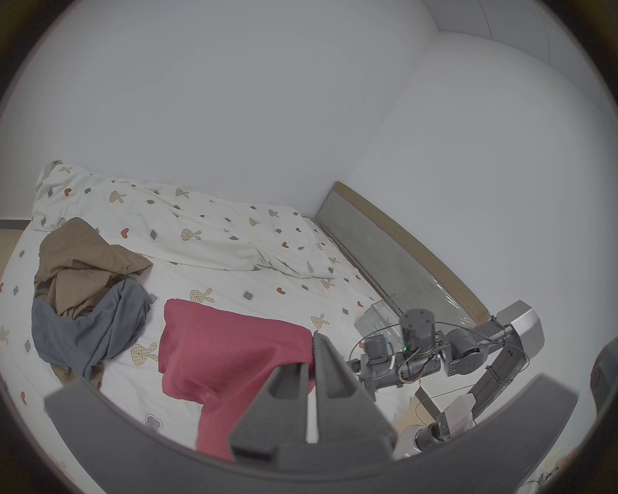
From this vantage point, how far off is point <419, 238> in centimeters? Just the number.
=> 101.6
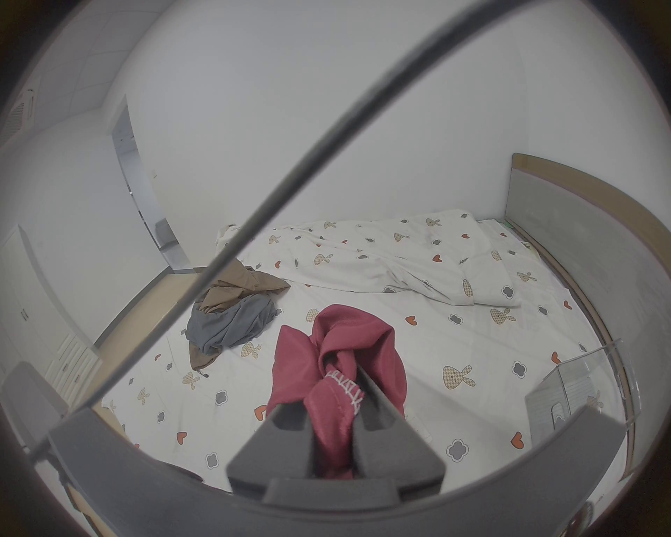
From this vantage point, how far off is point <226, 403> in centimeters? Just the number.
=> 39.3
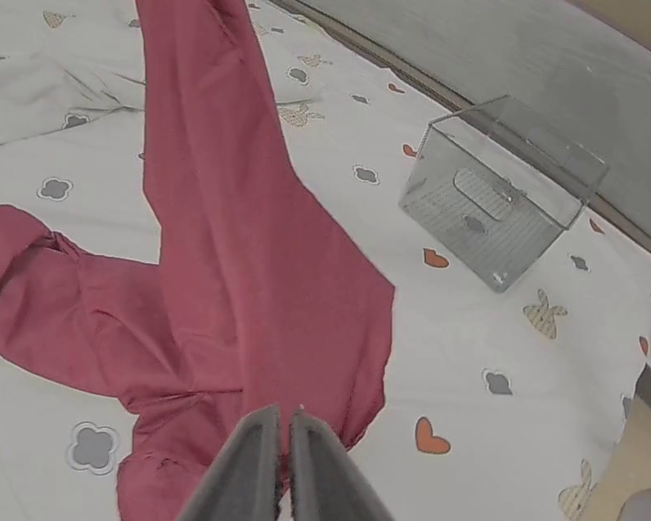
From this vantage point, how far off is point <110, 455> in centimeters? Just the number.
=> 32.4
